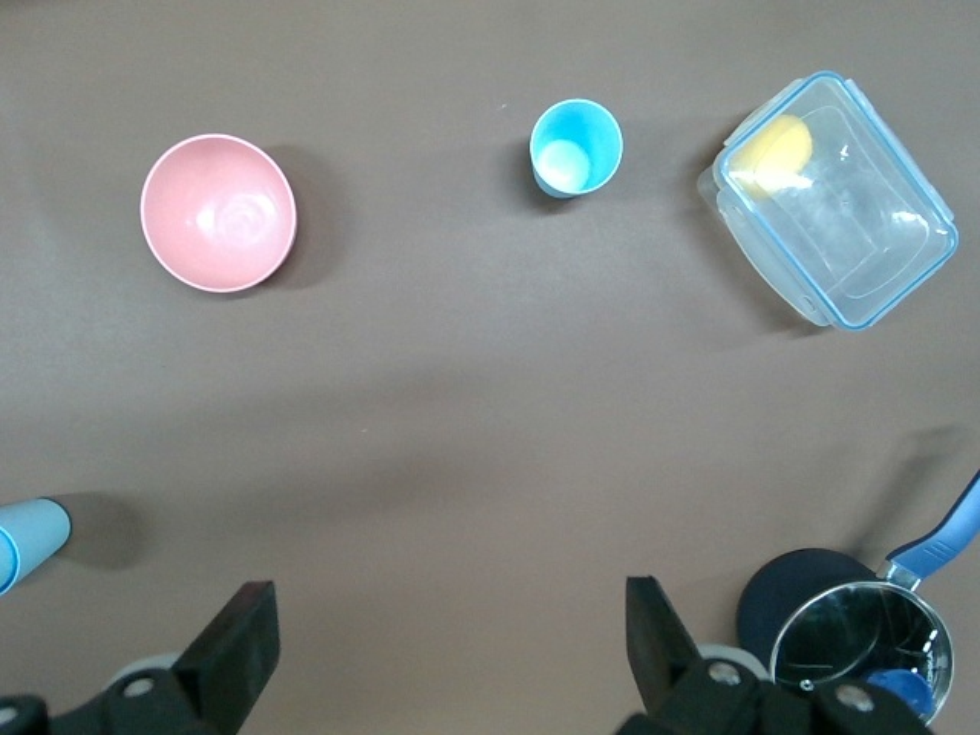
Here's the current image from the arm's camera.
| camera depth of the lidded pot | 582 mm |
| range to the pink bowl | 551 mm |
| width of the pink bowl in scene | 133 mm |
